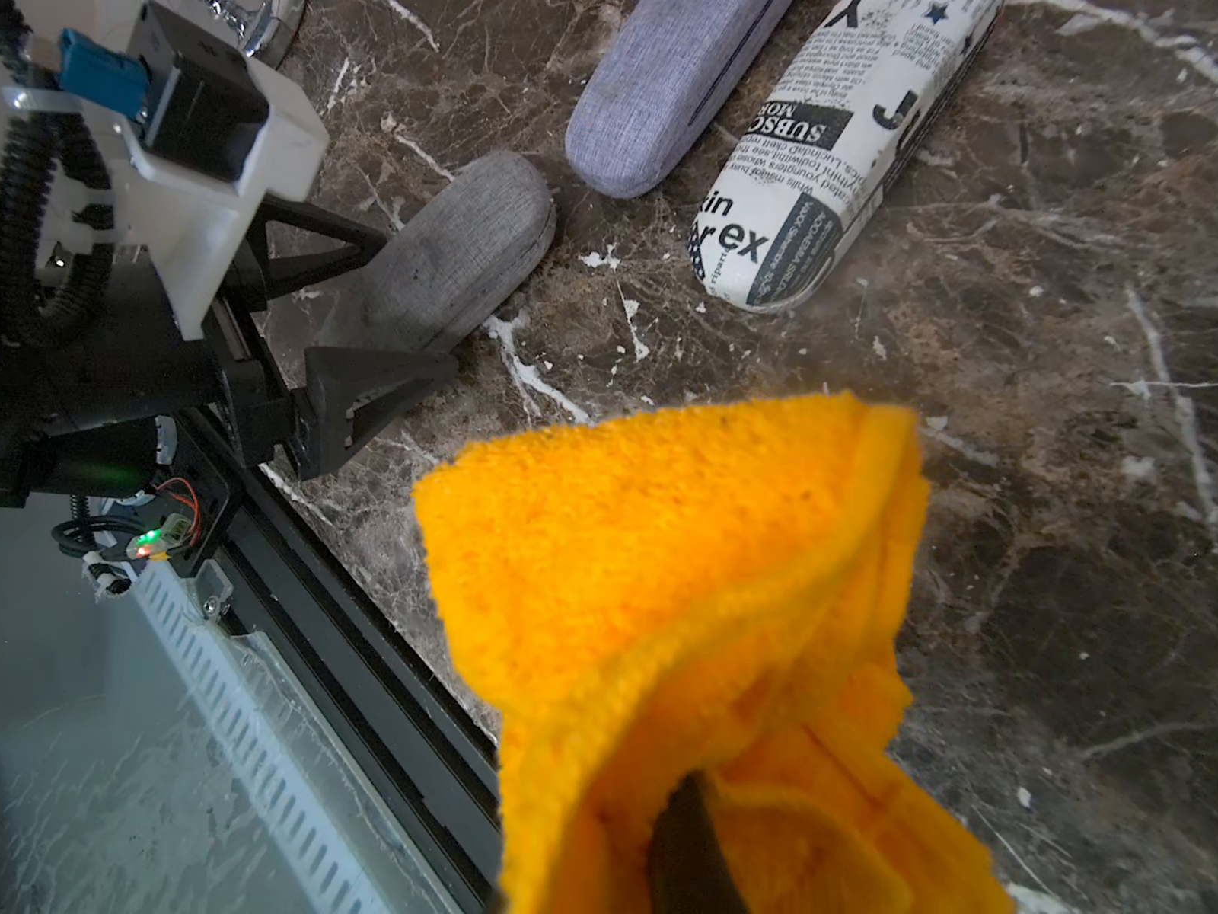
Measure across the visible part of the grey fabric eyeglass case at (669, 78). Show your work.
Real span ≈ 6.1 cm
Endpoints: (614, 41), (716, 110)
Apparent span = √((716 − 614)² + (110 − 41)²) = 123 px
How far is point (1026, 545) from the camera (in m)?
0.186
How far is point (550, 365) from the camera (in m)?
0.274
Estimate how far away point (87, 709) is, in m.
0.374
